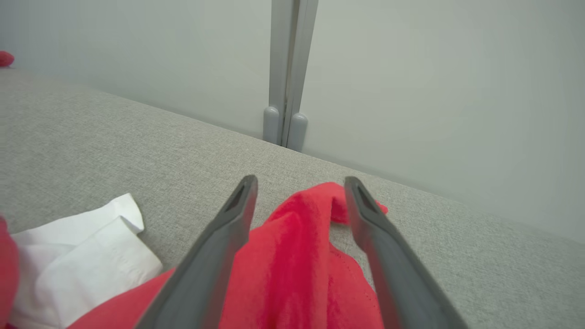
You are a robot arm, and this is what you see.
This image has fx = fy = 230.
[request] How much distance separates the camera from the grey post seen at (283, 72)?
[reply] about 47.6 centimetres
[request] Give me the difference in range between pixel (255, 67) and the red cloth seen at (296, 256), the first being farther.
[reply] about 34.2 centimetres
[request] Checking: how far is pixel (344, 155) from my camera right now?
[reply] about 58.1 centimetres
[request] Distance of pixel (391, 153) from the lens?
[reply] about 53.4 centimetres
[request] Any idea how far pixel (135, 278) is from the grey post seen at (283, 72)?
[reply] about 44.0 centimetres
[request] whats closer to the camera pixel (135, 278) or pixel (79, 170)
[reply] pixel (135, 278)
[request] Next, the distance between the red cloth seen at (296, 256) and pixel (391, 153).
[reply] about 46.6 centimetres
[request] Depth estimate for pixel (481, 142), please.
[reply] about 45.2 centimetres
